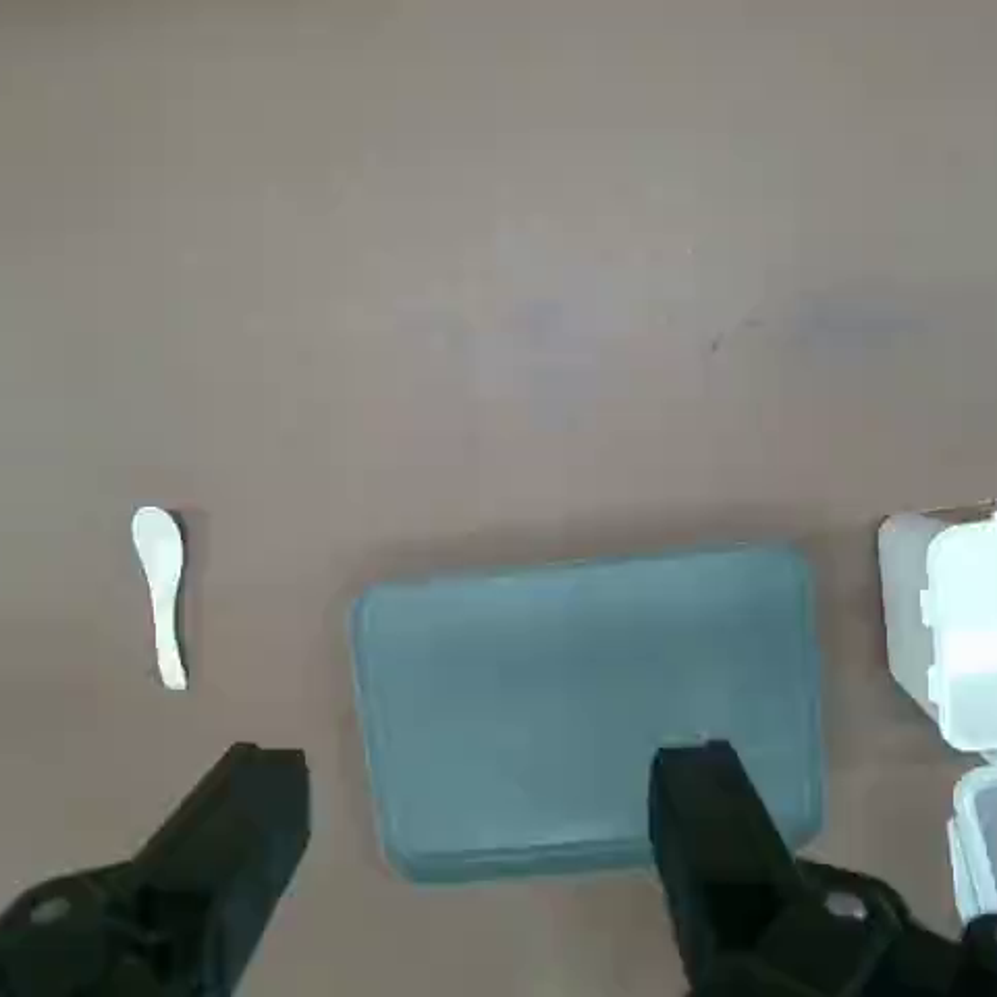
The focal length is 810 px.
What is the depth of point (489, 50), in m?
0.56
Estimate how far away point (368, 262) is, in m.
0.59
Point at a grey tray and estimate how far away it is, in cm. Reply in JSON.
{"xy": [580, 694], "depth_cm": 62.0}
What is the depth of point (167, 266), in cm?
59.3
